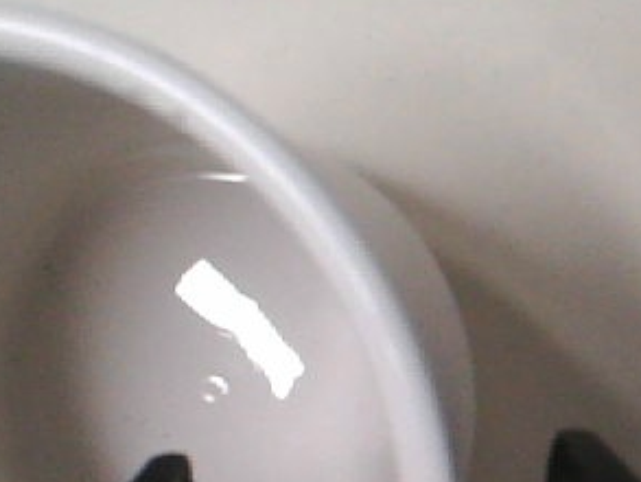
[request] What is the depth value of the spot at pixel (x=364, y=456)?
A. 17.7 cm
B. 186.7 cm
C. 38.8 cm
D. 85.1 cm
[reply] A. 17.7 cm
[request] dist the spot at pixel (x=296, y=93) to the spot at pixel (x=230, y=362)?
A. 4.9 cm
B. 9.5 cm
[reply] A. 4.9 cm
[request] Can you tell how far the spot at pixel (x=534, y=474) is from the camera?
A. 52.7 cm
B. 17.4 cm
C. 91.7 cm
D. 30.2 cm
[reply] B. 17.4 cm
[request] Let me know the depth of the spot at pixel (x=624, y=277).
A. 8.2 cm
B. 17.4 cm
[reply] B. 17.4 cm
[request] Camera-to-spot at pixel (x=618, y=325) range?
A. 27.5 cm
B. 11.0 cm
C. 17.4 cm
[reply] C. 17.4 cm
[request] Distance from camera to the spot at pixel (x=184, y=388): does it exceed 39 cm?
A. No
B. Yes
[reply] A. No
